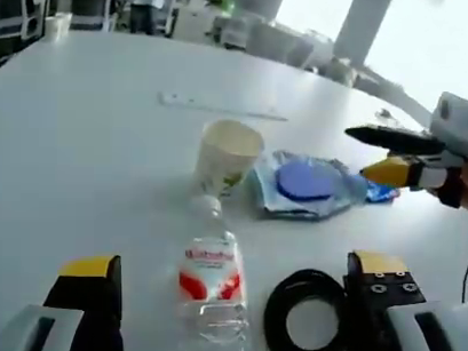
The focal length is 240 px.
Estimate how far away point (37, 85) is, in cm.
37.0
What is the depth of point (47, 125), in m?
0.295
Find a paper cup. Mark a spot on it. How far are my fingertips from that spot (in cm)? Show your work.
Where the fingertips would meet: at (222, 247), depth ~ 12.4 cm
Paper cup: at (222, 134), depth ~ 28.6 cm
Ahead = object depth - fingertip depth = 28.6 - 12.4 = 16.2 cm
Right of the fingertips ~ -0.3 cm
Down from the fingertips ~ -7.4 cm
Straight-line distance = sqrt(ahead**2 + right**2 + down**2) = sqrt(16.2**2 + (-0.3)**2 + (-7.4)**2) = 17.8 cm
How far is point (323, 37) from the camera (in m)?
2.103
